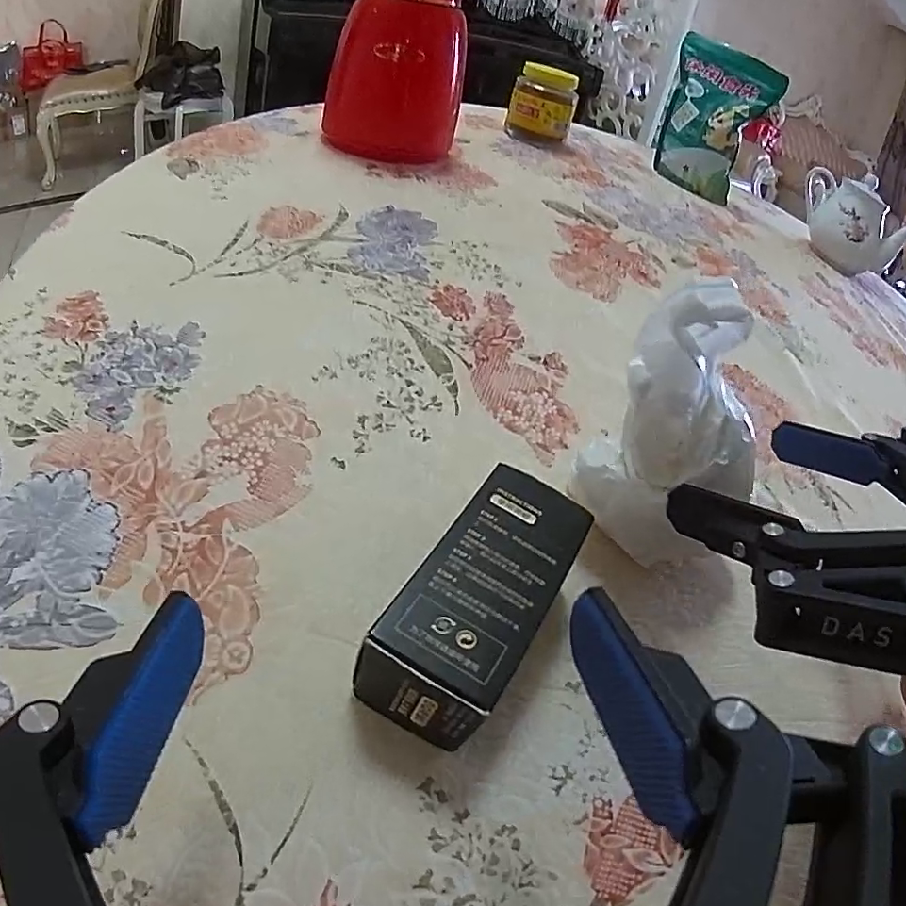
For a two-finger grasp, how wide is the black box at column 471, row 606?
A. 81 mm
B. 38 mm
B
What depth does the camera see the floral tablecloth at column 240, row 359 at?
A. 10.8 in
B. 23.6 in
A
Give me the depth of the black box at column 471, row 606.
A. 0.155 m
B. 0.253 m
A
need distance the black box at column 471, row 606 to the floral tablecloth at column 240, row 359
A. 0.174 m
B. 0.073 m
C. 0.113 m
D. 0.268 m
A
